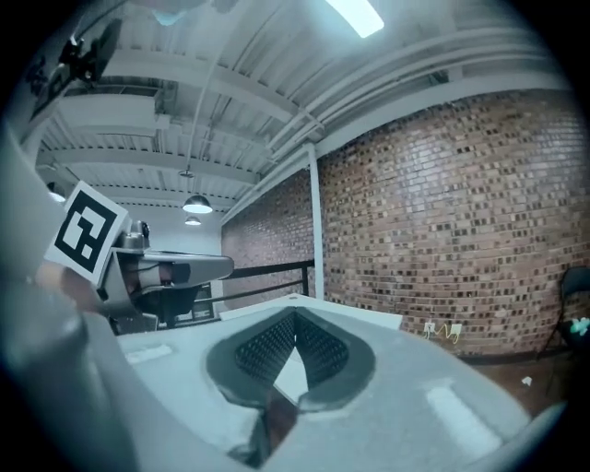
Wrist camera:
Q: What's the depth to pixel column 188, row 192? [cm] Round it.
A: Around 338 centimeters.
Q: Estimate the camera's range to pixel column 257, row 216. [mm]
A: It's 3024 millimeters away.
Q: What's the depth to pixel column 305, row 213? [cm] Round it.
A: Estimated at 194 centimeters.
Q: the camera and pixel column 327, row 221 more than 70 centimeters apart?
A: Yes.
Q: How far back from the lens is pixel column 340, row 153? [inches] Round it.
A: Looks like 60 inches.
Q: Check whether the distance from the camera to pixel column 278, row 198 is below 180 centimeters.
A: No.
